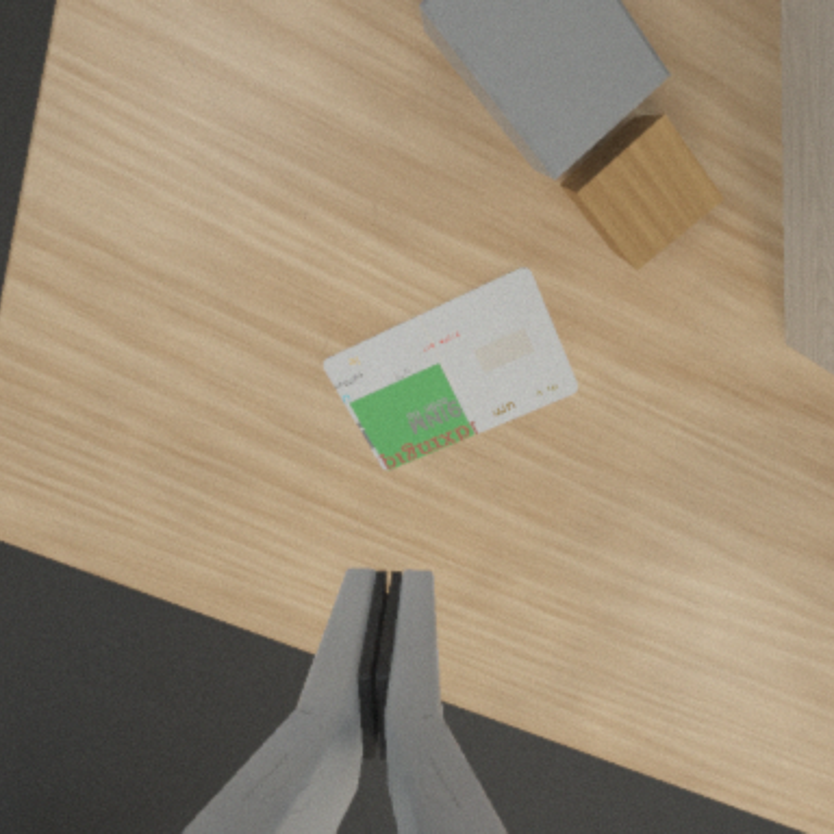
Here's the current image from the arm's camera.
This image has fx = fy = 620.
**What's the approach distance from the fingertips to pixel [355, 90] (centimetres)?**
Roughly 14.5 centimetres ahead of the tips.

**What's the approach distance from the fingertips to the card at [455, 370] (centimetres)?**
Roughly 14.4 centimetres ahead of the tips.

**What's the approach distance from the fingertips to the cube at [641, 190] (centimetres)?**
Roughly 11.6 centimetres ahead of the tips.

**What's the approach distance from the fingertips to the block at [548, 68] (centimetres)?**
Roughly 10.0 centimetres ahead of the tips.

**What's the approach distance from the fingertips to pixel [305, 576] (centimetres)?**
Roughly 14.3 centimetres ahead of the tips.

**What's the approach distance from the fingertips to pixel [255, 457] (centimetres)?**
Roughly 14.3 centimetres ahead of the tips.

